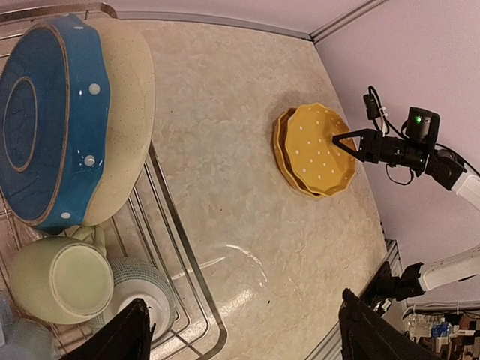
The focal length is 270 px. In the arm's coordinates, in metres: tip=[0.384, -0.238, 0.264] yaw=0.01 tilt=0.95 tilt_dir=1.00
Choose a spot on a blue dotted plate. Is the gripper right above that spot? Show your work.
Blue dotted plate: at (45, 120)
Spot straight below the gripper: (132, 277)
Error right in the picture ≈ -0.095 m
Error up in the picture ≈ 0.107 m
Picture right, in the arm's axes = (cos(yaw), sin(yaw)) = (cos(0.01), sin(0.01)) = (1.000, 0.010)
Picture up, in the arm's axes = (-sin(yaw), cos(yaw)) = (-0.010, 1.000)
Move = error right × picture right + error up × picture up = -0.095 × (1.000, 0.010) + 0.107 × (-0.010, 1.000) = (-0.096, 0.106) m
Target = tip + move = (0.384, -0.238) + (-0.096, 0.106) = (0.288, -0.132) m
Distance to move = √((-0.096)² + 0.106²) = 0.143 m
Lined up (within 0.02 m)? 0.143 ≥ 0.02, so no
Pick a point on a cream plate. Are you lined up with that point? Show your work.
Cream plate: at (131, 112)
Spot straight below the gripper: (132, 277)
Error right in the picture ≈ -0.034 m
Error up in the picture ≈ 0.117 m
Picture right, in the arm's axes = (cos(yaw), sin(yaw)) = (cos(0.01), sin(0.01)) = (1.000, 0.010)
Picture up, in the arm's axes = (-sin(yaw), cos(yaw)) = (-0.010, 1.000)
Move = error right × picture right + error up × picture up = -0.034 × (1.000, 0.010) + 0.117 × (-0.010, 1.000) = (-0.035, 0.117) m
Target = tip + move = (0.384, -0.238) + (-0.035, 0.117) = (0.349, -0.121) m
Distance to move = √((-0.035)² + 0.117²) = 0.122 m
Lined up (within 0.02 m)? 0.122 ≥ 0.02, so no
